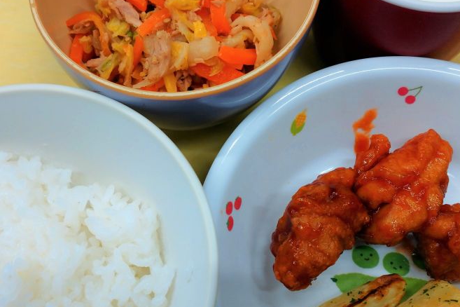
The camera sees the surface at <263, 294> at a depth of 11 inches.
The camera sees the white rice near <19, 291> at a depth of 9 inches.
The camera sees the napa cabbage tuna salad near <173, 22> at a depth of 11 inches.
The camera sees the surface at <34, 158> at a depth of 10 inches.
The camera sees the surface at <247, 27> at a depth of 11 inches.
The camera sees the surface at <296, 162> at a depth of 12 inches.
